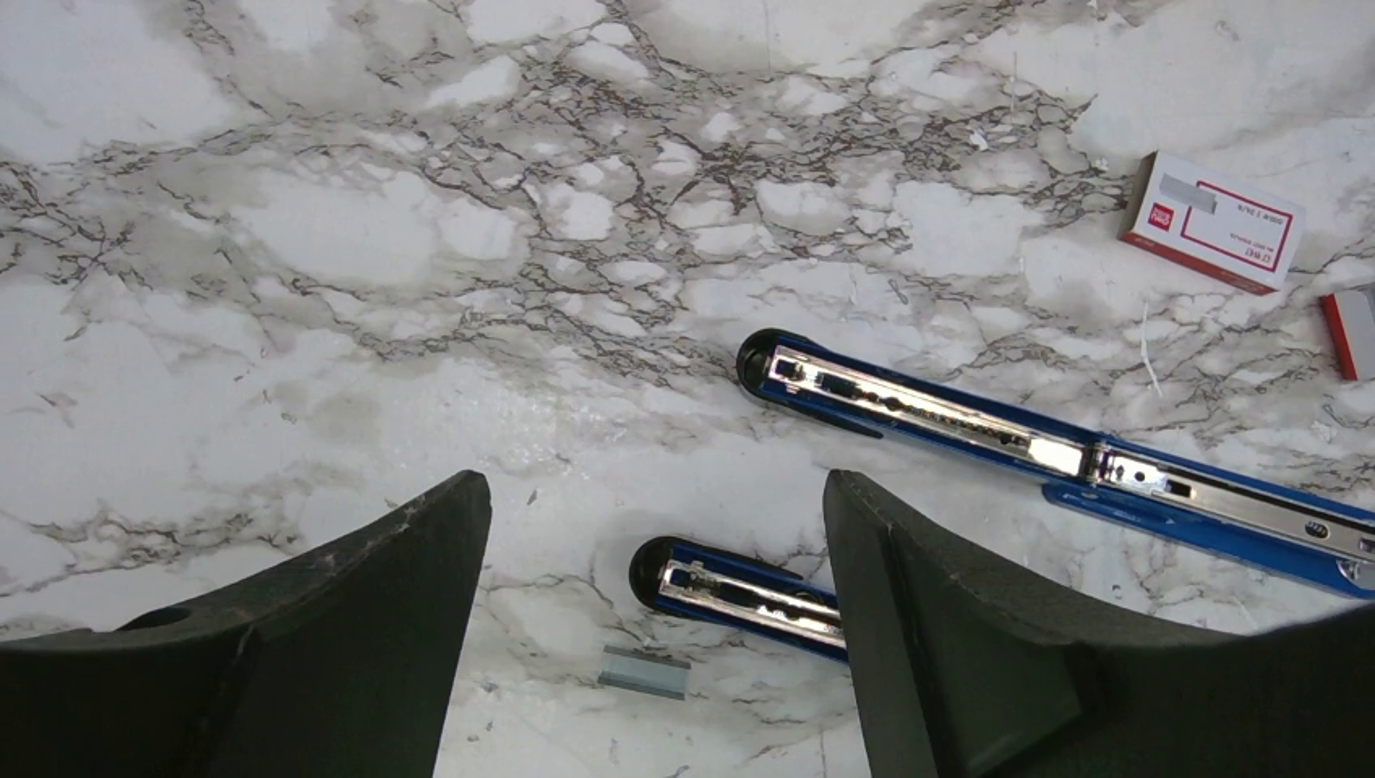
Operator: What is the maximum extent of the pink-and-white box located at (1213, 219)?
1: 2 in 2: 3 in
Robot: 2
